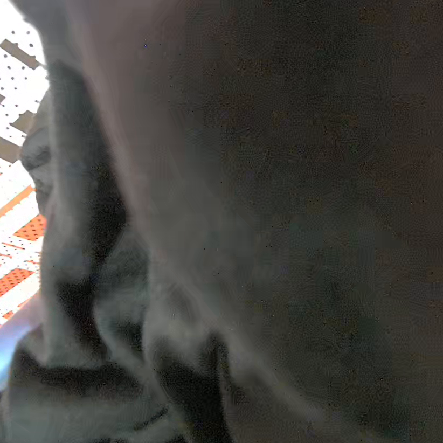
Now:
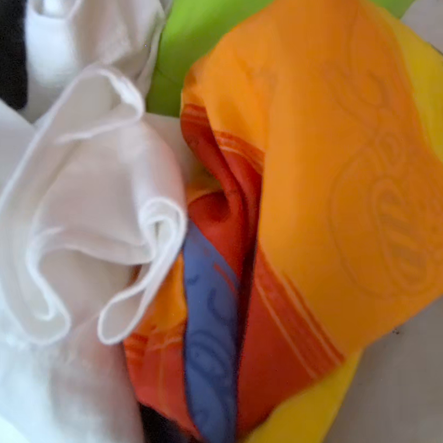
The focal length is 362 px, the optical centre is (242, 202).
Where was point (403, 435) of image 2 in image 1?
out of view
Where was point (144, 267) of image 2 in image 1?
out of view
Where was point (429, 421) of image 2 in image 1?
out of view
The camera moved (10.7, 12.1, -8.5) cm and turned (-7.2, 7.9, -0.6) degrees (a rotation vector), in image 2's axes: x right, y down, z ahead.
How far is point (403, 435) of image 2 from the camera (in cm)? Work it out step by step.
Same point in image 1: out of view, so can't triangulate
Depth by eye ≈ 17.6 cm
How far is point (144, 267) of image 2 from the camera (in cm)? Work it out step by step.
Same point in image 1: out of view, so can't triangulate
Depth by eye ≈ 8.6 cm
